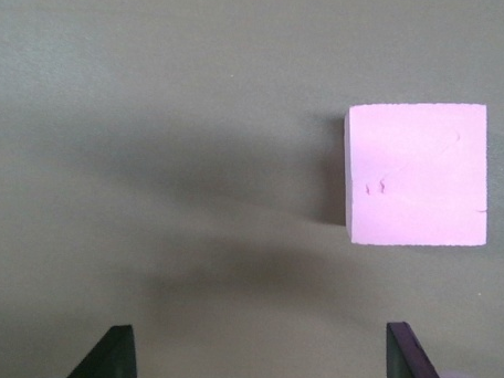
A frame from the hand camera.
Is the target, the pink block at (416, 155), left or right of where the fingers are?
right
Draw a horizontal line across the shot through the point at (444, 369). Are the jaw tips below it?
no
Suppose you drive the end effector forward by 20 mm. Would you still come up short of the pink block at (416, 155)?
yes
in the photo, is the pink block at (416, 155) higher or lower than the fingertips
higher
